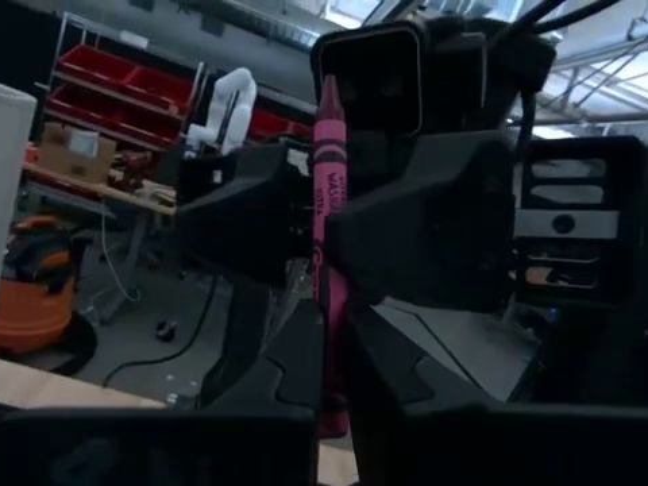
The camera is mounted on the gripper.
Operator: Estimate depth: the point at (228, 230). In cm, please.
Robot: 14.1 cm
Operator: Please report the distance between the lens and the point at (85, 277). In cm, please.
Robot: 276.6 cm
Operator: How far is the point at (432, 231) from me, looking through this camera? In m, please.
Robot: 0.137 m
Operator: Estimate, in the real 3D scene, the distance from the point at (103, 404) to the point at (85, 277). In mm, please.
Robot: 2490 mm
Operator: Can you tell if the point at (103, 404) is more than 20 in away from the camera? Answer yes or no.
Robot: yes
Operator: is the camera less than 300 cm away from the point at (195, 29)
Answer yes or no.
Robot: no
